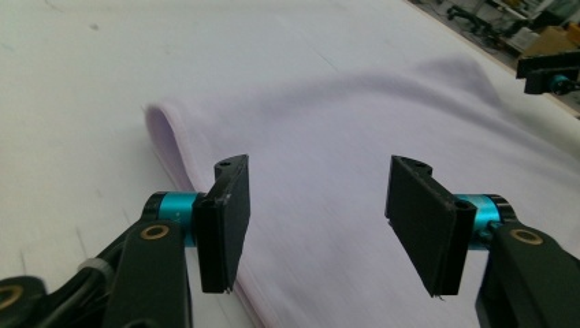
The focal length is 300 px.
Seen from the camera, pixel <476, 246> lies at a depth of 7.5 cm.
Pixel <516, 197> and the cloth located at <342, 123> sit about 15.9 cm from each other.
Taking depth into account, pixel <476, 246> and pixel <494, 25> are 384.6 cm apart.
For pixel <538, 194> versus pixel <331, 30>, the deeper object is pixel <331, 30>.
